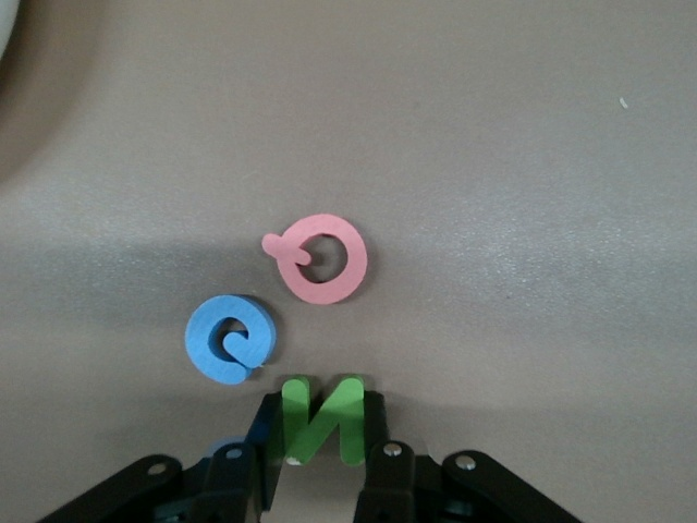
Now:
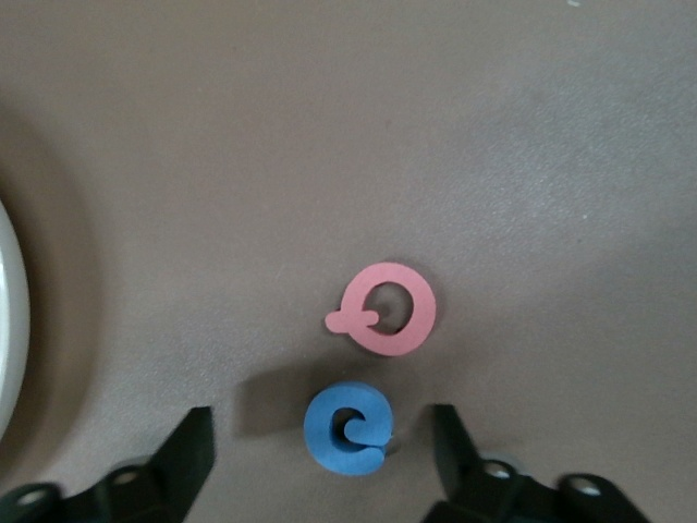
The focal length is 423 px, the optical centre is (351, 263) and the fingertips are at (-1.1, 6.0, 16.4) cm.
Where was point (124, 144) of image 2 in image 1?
out of view
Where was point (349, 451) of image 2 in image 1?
[218, 357]
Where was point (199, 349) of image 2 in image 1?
[139, 198]
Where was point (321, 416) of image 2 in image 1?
[212, 315]
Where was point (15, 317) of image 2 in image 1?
out of view
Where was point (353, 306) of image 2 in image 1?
[294, 239]
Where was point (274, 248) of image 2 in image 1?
[257, 152]
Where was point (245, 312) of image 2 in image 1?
[199, 190]
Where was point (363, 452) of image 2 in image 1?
[230, 364]
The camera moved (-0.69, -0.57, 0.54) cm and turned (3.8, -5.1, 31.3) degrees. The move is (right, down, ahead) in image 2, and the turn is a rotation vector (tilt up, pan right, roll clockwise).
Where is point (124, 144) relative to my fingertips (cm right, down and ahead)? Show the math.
In image 1: out of view, so can't triangulate
Depth by eye ≈ 17.2 cm
Right of the camera = (x − centre x) × depth / focal length = (124 − 351) × 17.2 / 423 = -9.2 cm
Down from the camera = (y − centre y) × depth / focal length = (144 − 263) × 17.2 / 423 = -4.8 cm
Offset = (right, down, depth) − fingertips = (-9.2, -4.8, 17.2) − (-1.1, 6.0, 16.4) = (-8.1, -10.8, 0.8) cm
Between the fingers? no
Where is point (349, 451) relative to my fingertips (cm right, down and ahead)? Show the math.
In image 1: (218, 357)
Lens distortion: small
Without the rotation = (218, 357) rotated by (-3.8, 5.1, -31.3) degrees = (329, 430)
Disparity in y = 430 − 451 = -21 px
Pixels from centre = 430 − 263 = 167 px
Depth = (focal length × move down − pixels from centre × move ahead) / disparity = (423 × (-0.57) − 167 × 0.54) / (-21) = (-241.11 − 90.18) / (-21) = -331.29 / (-21) = 15.8 cm
Right of the camera = (x − centre x) × depth / focal length = (349 − 351) × 15.8 / 423 = -0.1 cm
Down from the camera = (y − centre y) × depth / focal length = (451 − 263) × 15.8 / 423 = 7.0 cm
Offset = (right, down, depth) − fingertips = (-0.1, 7.0, 15.8) − (-1.1, 6.0, 16.4) = (1.0, 1.0, -0.6) cm
Between the fingers? maybe
